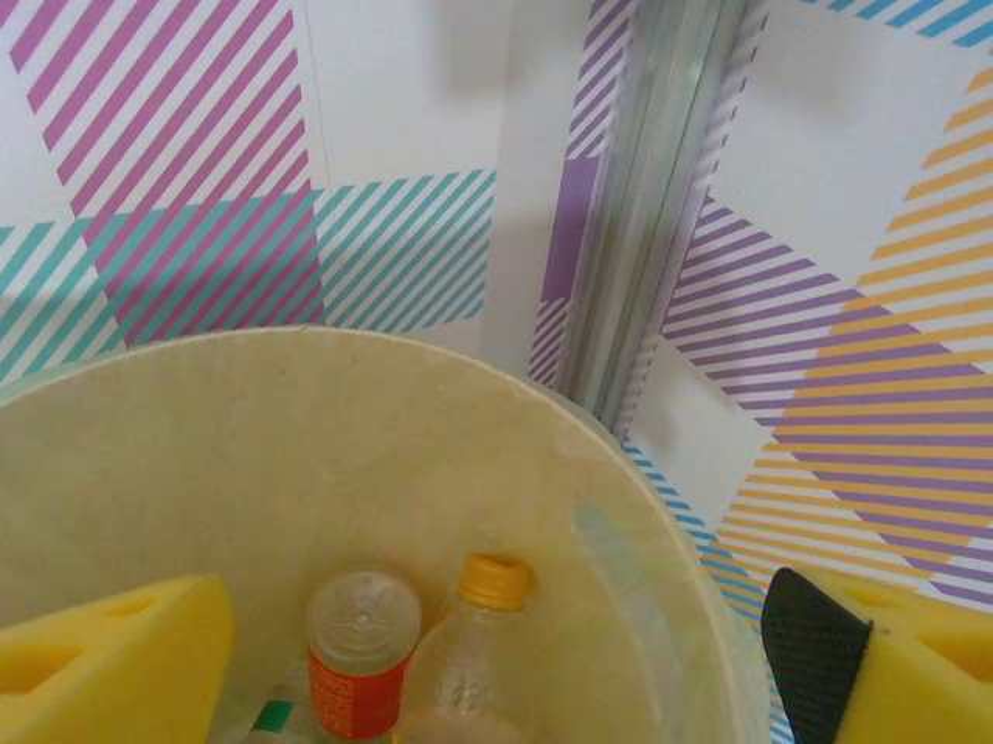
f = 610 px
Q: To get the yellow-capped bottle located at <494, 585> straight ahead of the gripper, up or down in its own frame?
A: Down
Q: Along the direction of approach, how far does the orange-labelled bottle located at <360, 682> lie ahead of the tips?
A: Approximately 12.6 centimetres
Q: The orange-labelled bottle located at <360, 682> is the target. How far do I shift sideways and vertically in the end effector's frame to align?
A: Left: 6.3 centimetres and down: 18.7 centimetres
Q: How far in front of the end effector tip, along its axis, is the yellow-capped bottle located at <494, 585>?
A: Approximately 13.2 centimetres
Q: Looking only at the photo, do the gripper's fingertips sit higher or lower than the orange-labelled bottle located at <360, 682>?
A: Higher
